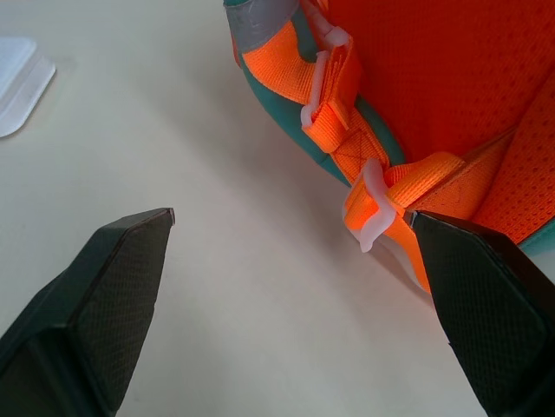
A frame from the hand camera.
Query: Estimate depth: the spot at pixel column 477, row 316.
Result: 70 millimetres
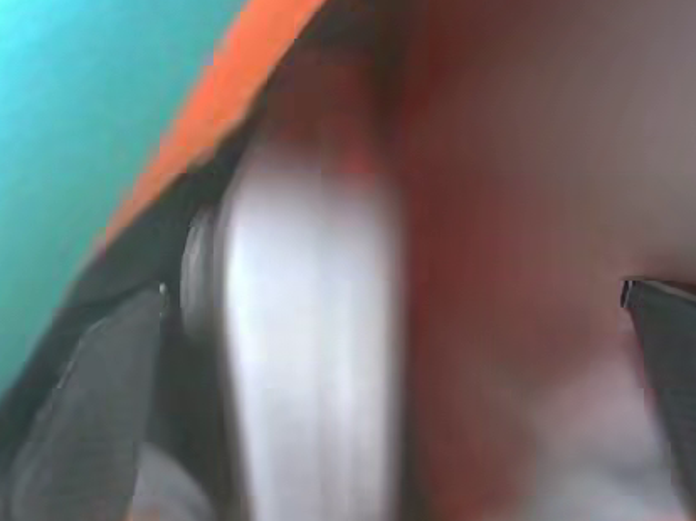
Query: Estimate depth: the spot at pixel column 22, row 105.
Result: 59 millimetres
